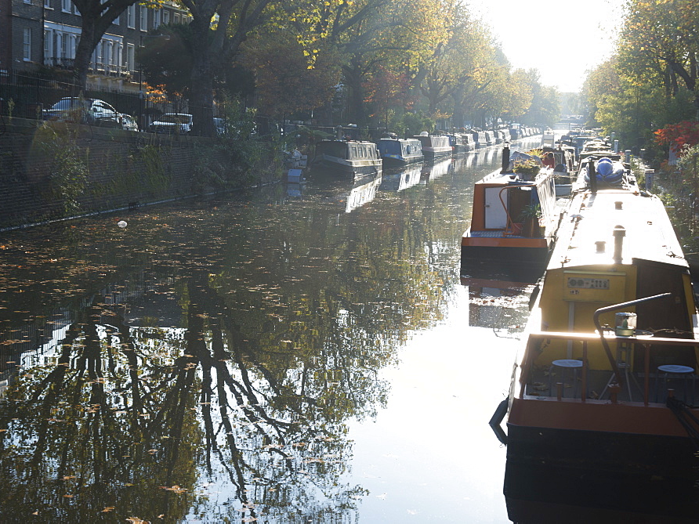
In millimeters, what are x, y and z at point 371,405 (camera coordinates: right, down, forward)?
(240, 1546, 9717)

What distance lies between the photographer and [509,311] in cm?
1517

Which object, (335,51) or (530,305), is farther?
(335,51)

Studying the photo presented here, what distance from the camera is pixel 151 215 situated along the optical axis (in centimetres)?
2637

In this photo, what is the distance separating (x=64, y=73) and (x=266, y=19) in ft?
27.8

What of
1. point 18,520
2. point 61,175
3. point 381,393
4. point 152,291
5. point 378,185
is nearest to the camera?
point 18,520

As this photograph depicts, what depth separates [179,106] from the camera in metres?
39.1

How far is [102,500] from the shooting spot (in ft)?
23.1

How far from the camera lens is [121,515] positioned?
682cm

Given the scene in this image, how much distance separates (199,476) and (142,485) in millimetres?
492

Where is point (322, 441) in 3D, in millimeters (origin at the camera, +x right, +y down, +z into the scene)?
(-258, 1709, 8575)

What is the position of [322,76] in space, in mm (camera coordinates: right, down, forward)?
(-1376, -9441, 45764)

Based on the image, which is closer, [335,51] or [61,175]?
[61,175]

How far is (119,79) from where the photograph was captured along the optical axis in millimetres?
62449

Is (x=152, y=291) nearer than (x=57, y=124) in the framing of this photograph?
Yes

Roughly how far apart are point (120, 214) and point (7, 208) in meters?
5.18

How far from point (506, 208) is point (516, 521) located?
13384mm

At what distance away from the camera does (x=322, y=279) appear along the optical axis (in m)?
17.1

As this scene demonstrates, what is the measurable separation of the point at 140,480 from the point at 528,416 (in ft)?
11.1

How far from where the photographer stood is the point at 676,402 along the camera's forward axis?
25.7 feet

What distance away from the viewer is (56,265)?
17030mm

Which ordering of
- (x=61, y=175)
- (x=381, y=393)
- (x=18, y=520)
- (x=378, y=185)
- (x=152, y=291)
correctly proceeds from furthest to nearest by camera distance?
(x=378, y=185), (x=61, y=175), (x=152, y=291), (x=381, y=393), (x=18, y=520)

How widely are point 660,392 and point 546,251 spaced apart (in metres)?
10.8
